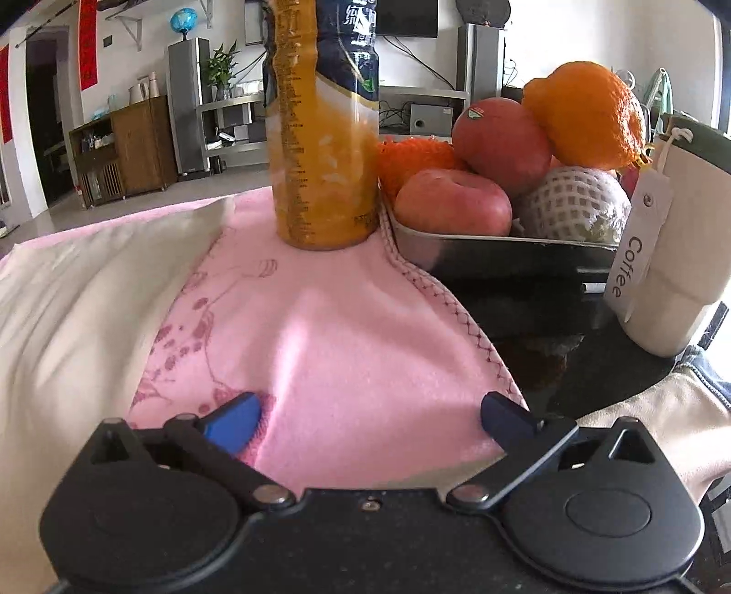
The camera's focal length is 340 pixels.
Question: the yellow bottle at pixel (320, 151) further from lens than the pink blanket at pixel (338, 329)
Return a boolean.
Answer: true

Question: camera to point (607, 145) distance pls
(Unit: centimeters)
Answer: I'd say 18.2 cm.

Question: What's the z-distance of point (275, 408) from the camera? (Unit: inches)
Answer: I'd estimate 5.7 in.

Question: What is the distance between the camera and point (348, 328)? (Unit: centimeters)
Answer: Estimated at 19.0 cm.

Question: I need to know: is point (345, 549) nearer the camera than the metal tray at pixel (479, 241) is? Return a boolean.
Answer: true

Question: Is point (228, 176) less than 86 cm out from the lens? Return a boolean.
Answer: false

